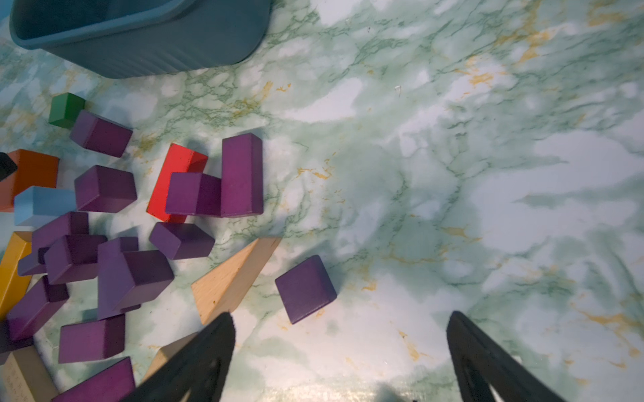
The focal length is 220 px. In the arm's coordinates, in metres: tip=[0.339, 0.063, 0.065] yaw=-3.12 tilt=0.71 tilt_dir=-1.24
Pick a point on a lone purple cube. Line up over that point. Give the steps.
Lone purple cube: pixel (304, 288)
Spot straight below the gripper: (357, 297)
Gap right in the image ≈ -0.031 m
Gap up in the image ≈ 0.006 m
Image right, in the arm's axes = (cos(yaw), sin(yaw)) = (cos(-3.12), sin(-3.12)) = (-1.000, -0.022)
Image up, in the arm's axes = (-sin(yaw), cos(yaw)) = (0.022, -1.000)
Move = gap right * image right + gap up * image up = -0.031 * (-1.000, -0.022) + 0.006 * (0.022, -1.000) = (0.031, -0.005) m
Goal = tip + move = (0.339, 0.063) + (0.031, -0.005) = (0.370, 0.058) m
Length of the move = sqrt(0.031^2 + (-0.005)^2) = 0.031 m
Lined up before moving (within 0.02 m)? 0.031 >= 0.02, so no
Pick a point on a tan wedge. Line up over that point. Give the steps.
Tan wedge: pixel (233, 278)
Spot straight below the gripper: (357, 297)
Gap right in the image ≈ -0.073 m
Gap up in the image ≈ 0.012 m
Image right, in the arm's axes = (cos(yaw), sin(yaw)) = (cos(-3.12), sin(-3.12)) = (-1.000, -0.022)
Image up, in the arm's axes = (-sin(yaw), cos(yaw)) = (0.022, -1.000)
Move = gap right * image right + gap up * image up = -0.073 * (-1.000, -0.022) + 0.012 * (0.022, -1.000) = (0.073, -0.010) m
Goal = tip + move = (0.339, 0.063) + (0.073, -0.010) = (0.412, 0.053) m
Length of the move = sqrt(0.073^2 + (-0.010)^2) = 0.074 m
Lined up before moving (within 0.02 m)? 0.074 >= 0.02, so no
